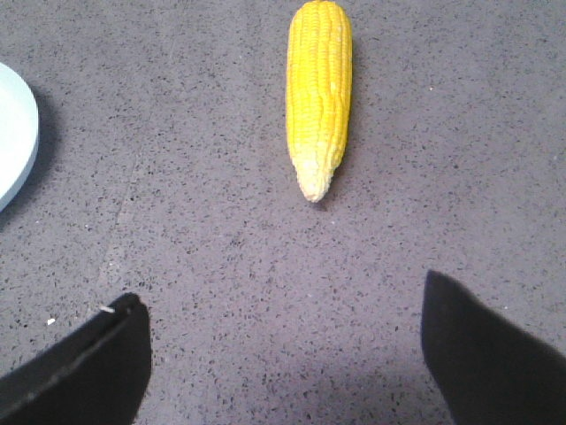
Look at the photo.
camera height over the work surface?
approx. 25.9 cm
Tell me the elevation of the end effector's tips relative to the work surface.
approx. 14.3 cm
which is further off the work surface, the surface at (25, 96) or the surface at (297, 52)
the surface at (297, 52)
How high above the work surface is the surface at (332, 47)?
approx. 4.5 cm
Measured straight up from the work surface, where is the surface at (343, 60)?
approx. 3.9 cm
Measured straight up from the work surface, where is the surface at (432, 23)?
approx. 0.0 cm
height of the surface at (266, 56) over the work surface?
approx. 0.0 cm
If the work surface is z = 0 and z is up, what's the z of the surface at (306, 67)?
approx. 4.4 cm
